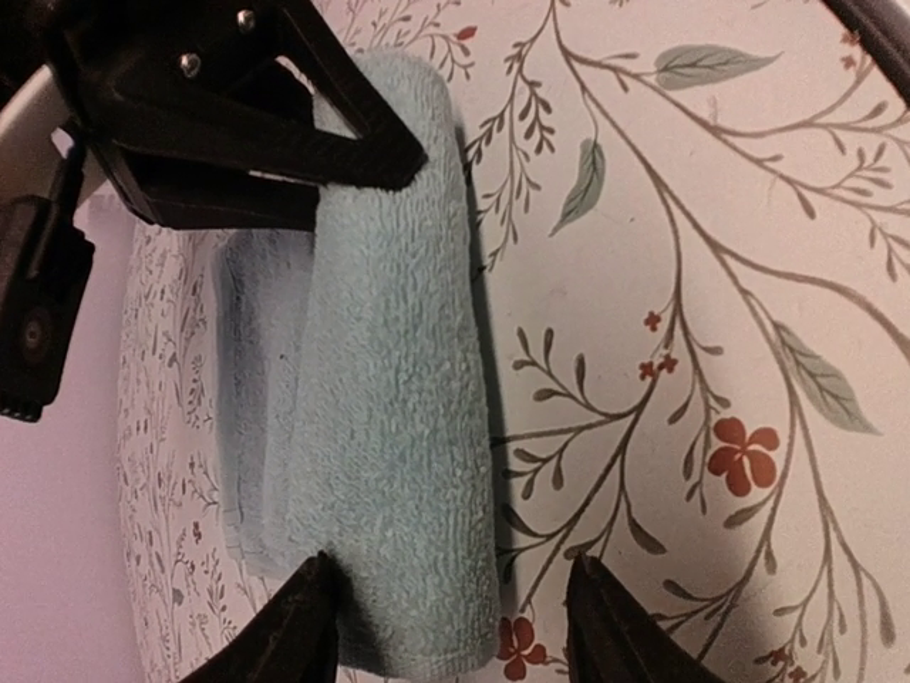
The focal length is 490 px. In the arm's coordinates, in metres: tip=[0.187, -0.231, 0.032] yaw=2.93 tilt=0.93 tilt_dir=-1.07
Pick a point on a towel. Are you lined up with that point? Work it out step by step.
Towel: at (356, 456)
Spot straight below the gripper: (454, 579)
Gap right in the picture ≈ -0.017 m
Gap up in the picture ≈ 0.027 m
Picture right, in the arm's axes = (cos(yaw), sin(yaw)) = (cos(2.93), sin(2.93)) = (-0.978, 0.210)
Picture up, in the arm's axes = (-sin(yaw), cos(yaw)) = (-0.210, -0.978)
Move = gap right × picture right + gap up × picture up = -0.017 × (-0.978, 0.210) + 0.027 × (-0.210, -0.978) = (0.011, -0.030) m
Target = tip + move = (0.187, -0.231) + (0.011, -0.030) = (0.198, -0.261) m
Distance to move = √(0.011² + (-0.030)²) = 0.032 m
Lined up (within 0.02 m)? 0.032 ≥ 0.02, so no
